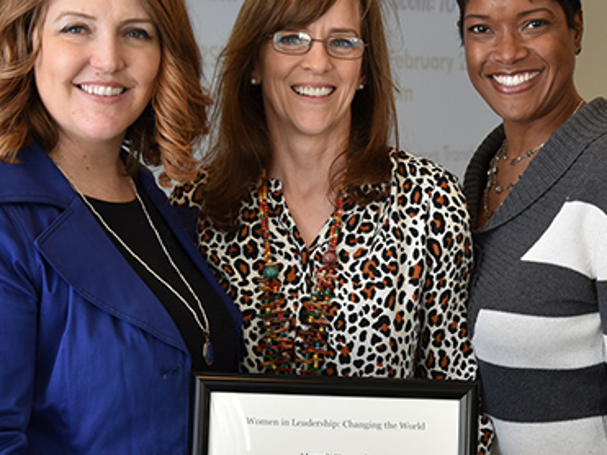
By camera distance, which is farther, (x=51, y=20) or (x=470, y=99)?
(x=470, y=99)

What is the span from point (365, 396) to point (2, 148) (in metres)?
0.55

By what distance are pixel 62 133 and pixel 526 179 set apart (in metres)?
0.68

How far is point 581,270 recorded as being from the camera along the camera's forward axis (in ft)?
5.11

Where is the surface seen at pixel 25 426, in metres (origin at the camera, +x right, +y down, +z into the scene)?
(-0.33, 0.24, 1.31)

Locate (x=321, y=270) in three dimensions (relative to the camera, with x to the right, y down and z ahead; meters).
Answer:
(0.03, 0.06, 1.62)

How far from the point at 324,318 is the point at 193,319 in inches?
8.6

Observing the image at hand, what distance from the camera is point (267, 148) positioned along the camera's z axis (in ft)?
5.72

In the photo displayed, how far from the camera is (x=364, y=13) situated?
66.6 inches

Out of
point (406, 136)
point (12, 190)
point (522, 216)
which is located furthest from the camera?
point (406, 136)

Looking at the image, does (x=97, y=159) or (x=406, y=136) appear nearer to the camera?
(x=97, y=159)

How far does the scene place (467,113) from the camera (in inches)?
183

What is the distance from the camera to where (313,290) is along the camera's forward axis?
1614 millimetres

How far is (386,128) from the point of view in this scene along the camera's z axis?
5.71ft

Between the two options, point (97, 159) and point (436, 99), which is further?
point (436, 99)

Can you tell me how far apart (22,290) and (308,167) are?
0.55 m

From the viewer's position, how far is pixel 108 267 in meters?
1.39

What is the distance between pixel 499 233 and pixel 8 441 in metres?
0.79

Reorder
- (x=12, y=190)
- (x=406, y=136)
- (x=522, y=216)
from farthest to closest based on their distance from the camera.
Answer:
1. (x=406, y=136)
2. (x=522, y=216)
3. (x=12, y=190)

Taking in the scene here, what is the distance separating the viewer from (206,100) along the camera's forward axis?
159cm

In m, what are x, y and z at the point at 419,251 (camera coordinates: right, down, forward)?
(0.17, 0.04, 1.62)

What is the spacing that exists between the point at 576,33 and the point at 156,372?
3.03ft

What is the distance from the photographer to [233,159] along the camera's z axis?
1.72 metres
